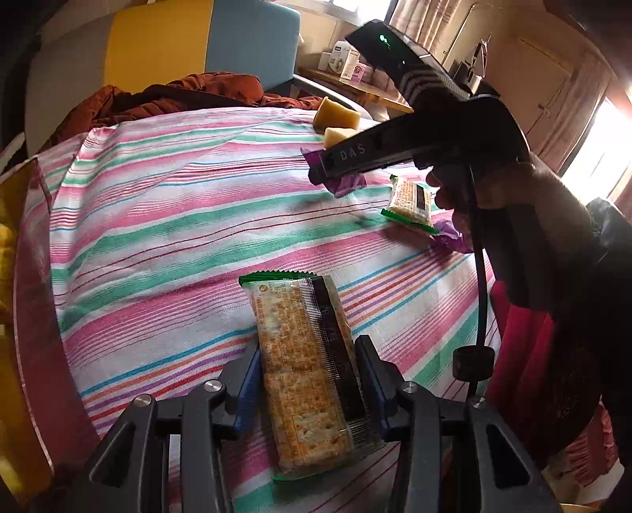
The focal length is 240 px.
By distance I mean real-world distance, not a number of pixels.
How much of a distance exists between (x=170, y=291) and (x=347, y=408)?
12.0 cm

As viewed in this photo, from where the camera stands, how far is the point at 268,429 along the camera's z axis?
103mm

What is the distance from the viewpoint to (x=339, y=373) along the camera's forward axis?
102 millimetres

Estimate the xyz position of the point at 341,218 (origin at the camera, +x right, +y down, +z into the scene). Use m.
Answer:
(0.029, -0.054, 0.225)

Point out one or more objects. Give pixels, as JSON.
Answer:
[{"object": "clear green-edged cracker packet", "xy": [306, 371]}]

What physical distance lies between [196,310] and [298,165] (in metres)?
0.21

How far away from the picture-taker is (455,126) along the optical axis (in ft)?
0.30

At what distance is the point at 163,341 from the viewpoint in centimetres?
11.3

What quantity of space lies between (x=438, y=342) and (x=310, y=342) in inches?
4.60

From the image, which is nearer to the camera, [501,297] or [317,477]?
[317,477]

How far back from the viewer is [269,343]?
0.350 ft

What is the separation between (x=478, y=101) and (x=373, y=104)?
3.786ft

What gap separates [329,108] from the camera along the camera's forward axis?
336mm

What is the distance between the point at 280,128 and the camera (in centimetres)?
32.6

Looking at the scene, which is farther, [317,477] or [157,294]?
[157,294]

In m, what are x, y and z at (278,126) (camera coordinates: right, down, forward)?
(-0.051, -0.234, 0.330)

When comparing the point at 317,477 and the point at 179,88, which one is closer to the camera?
the point at 317,477

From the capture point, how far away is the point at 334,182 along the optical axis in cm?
21.6
